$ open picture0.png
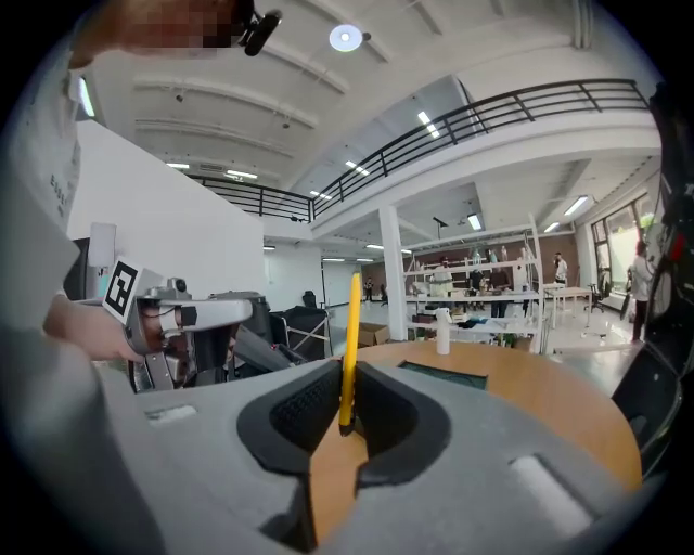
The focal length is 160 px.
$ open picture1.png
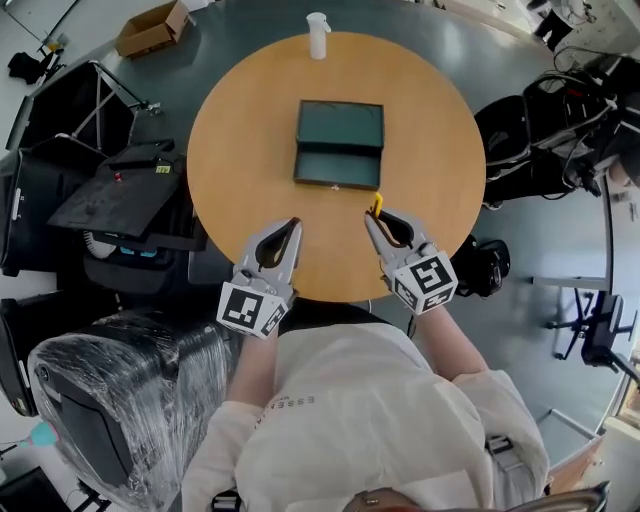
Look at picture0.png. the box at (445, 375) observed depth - 1 ft.
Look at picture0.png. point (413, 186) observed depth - 7 ft.
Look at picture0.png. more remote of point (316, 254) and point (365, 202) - Point (316, 254).
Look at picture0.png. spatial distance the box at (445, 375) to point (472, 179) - 8 ft.
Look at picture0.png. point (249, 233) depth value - 6 ft.
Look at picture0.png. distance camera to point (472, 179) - 6 ft.
